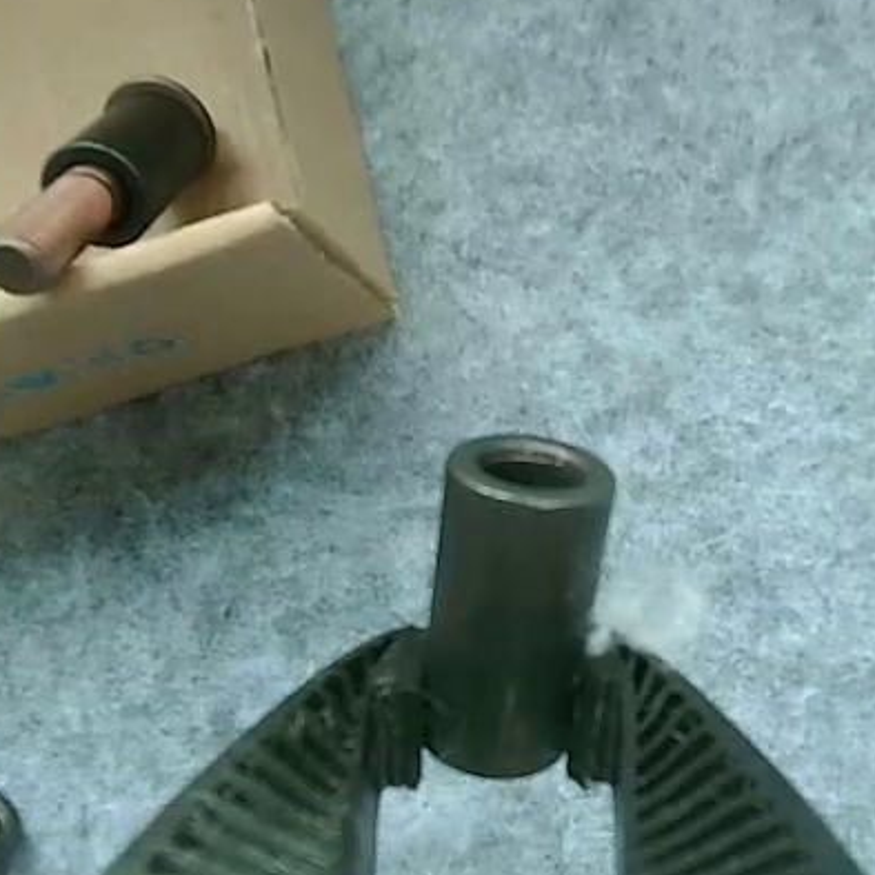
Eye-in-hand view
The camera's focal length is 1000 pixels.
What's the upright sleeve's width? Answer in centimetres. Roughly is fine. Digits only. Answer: 2
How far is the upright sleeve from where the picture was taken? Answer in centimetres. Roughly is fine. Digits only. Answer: 11
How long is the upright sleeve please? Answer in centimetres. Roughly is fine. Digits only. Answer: 4
